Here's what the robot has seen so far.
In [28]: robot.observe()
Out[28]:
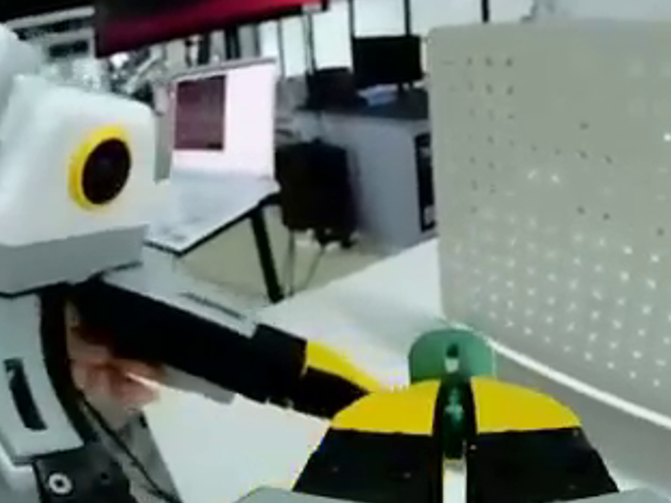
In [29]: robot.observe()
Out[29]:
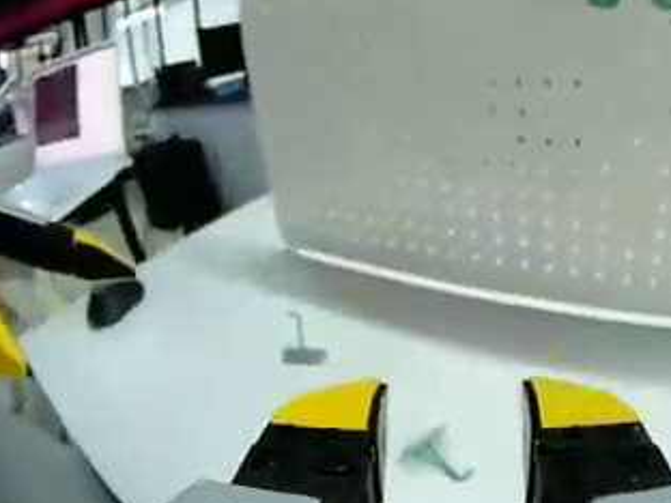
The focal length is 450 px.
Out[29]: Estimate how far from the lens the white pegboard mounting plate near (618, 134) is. 301mm
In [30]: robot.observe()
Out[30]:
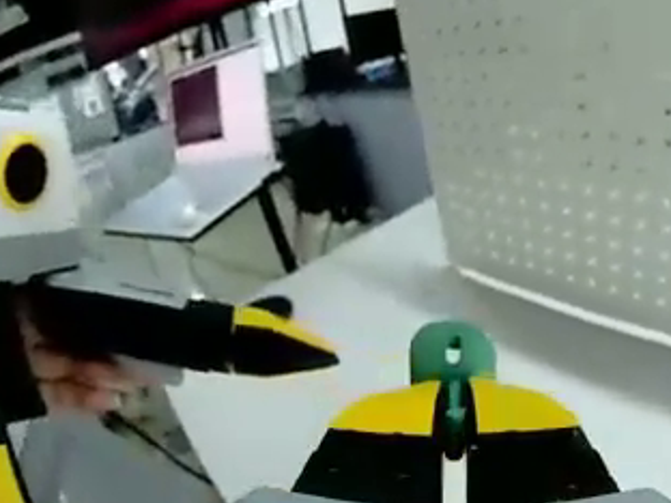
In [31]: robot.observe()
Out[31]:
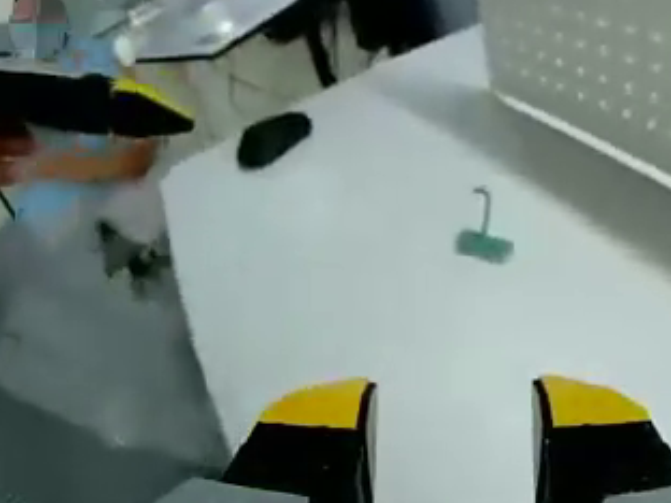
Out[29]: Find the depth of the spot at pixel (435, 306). 476mm
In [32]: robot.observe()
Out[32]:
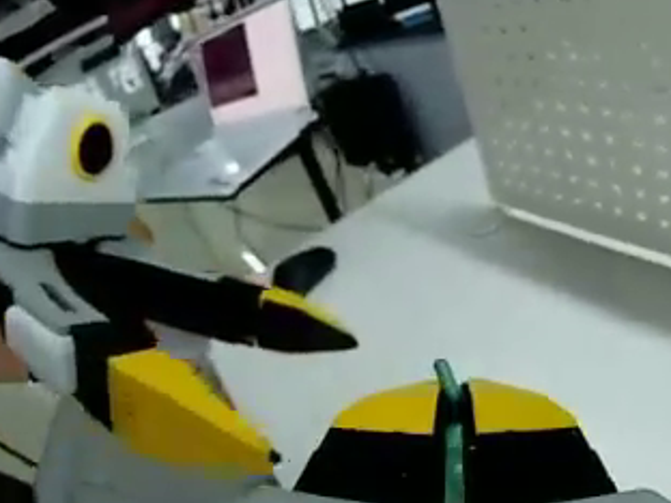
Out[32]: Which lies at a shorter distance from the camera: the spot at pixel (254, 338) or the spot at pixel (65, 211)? The spot at pixel (65, 211)
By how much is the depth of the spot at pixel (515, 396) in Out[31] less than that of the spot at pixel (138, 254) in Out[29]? 800mm
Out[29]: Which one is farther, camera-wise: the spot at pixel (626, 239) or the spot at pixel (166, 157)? The spot at pixel (166, 157)
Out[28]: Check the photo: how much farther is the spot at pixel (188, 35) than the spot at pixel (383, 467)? 672mm
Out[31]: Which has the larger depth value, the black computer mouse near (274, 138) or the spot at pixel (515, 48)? The black computer mouse near (274, 138)
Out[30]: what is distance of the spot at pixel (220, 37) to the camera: 874mm
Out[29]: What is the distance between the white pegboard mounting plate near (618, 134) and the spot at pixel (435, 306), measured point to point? 258mm
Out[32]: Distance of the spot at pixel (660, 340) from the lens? 295mm
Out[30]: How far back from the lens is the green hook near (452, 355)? 125mm
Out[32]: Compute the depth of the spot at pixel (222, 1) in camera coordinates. 3797mm
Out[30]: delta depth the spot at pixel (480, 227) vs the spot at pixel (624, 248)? 155mm
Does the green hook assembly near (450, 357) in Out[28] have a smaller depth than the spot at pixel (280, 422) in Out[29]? No
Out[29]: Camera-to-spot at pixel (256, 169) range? 2562mm
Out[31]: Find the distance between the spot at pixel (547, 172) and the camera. 360mm
